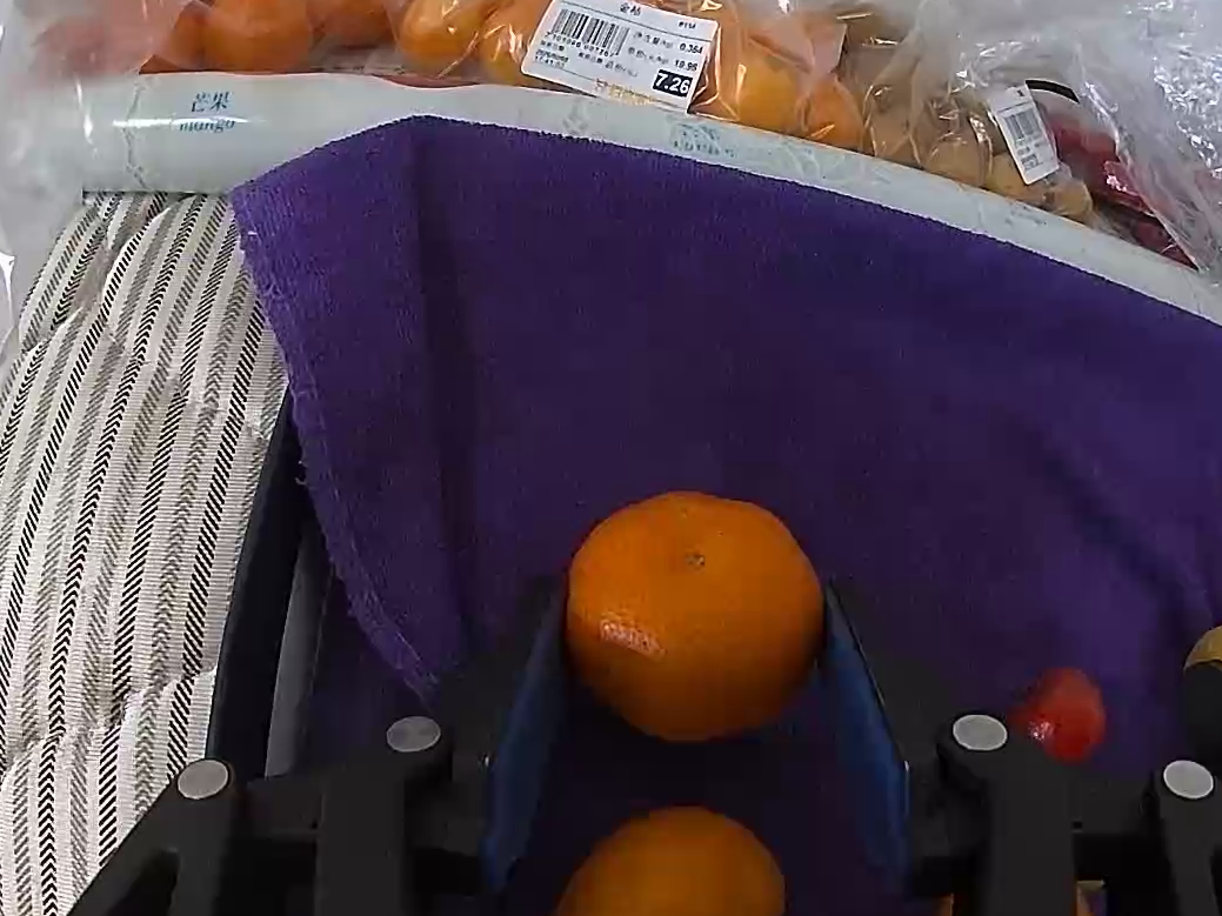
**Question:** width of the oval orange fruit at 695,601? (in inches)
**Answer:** 1.6 inches.

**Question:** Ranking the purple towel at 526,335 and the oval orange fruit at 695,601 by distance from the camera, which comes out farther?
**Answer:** The purple towel.

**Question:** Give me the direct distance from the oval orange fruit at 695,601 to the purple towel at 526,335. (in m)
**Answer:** 0.079 meters.

